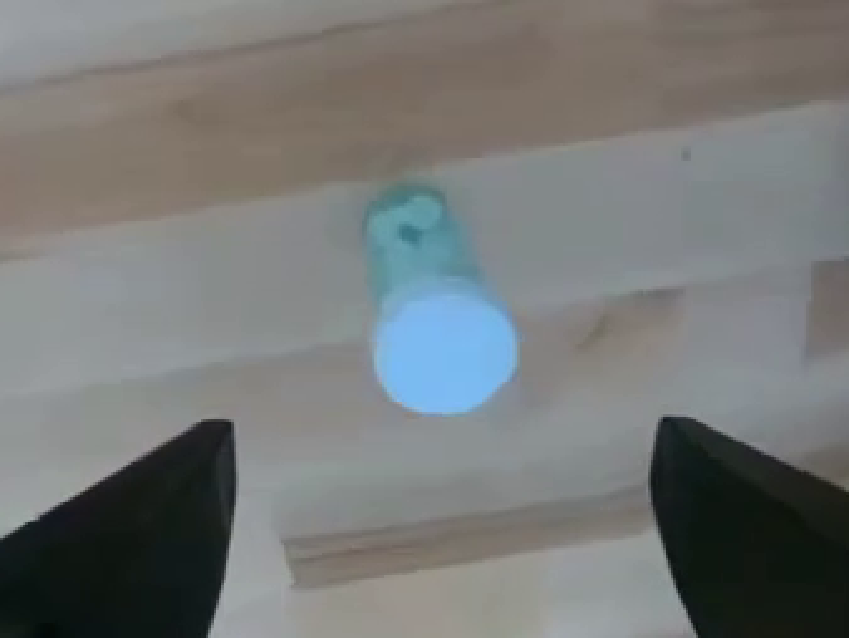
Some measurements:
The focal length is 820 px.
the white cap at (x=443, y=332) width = 1.0 in.
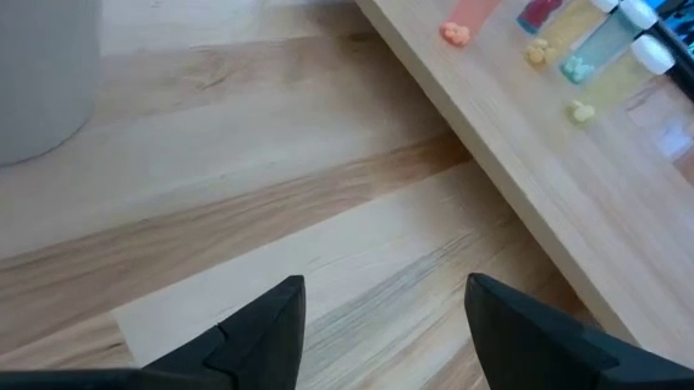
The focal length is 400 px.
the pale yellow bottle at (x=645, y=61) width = 1.0 in.
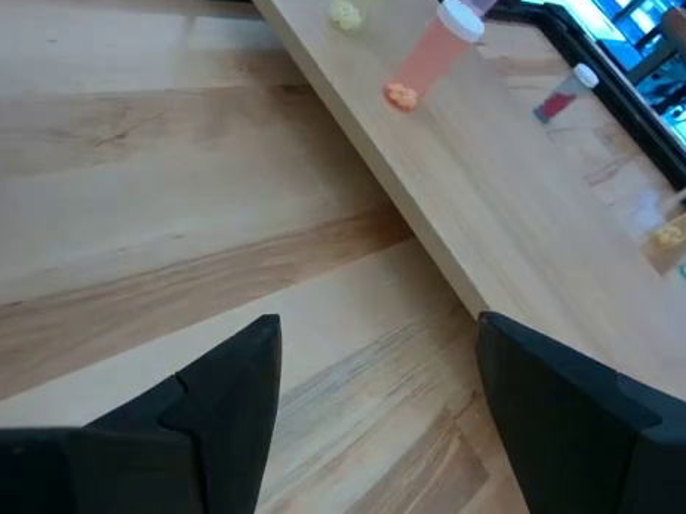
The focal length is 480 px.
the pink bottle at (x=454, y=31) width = 1.0 in.
